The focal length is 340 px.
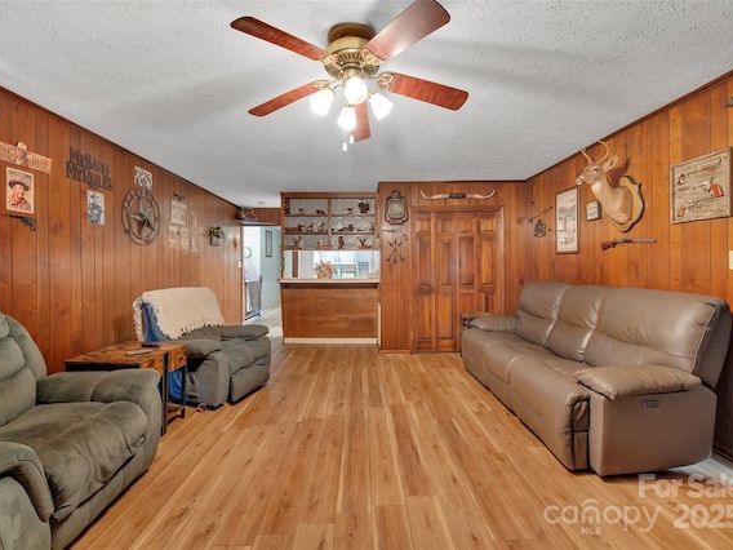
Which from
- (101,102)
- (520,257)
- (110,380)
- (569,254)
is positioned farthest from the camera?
(520,257)

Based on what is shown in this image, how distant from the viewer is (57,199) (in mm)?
2595

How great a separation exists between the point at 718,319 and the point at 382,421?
225cm

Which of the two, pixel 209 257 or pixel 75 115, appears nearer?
pixel 75 115

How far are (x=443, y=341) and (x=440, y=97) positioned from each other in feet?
12.2

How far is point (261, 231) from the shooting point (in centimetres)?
897

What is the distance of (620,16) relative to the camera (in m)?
1.63

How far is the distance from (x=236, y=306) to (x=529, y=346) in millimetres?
5034

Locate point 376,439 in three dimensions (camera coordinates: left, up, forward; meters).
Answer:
(-0.07, -1.19, 2.46)

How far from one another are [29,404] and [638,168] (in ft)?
15.0

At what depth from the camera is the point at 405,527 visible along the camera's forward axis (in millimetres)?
1639

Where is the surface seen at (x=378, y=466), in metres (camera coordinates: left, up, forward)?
(-0.07, -1.20, 2.12)

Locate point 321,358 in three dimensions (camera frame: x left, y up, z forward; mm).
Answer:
(616, -1144, 4646)

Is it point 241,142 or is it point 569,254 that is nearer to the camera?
point 241,142

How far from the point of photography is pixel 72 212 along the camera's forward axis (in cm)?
274

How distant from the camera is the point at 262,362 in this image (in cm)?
348

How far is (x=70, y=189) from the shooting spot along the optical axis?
2722 millimetres

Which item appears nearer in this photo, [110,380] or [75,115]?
[110,380]

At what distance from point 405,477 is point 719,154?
9.43 ft

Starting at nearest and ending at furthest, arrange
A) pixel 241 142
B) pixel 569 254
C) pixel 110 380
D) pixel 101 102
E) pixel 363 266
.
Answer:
pixel 110 380, pixel 101 102, pixel 241 142, pixel 569 254, pixel 363 266

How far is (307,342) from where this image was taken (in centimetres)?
546

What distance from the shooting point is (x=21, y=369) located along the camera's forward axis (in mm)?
1863

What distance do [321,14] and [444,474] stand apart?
100 inches
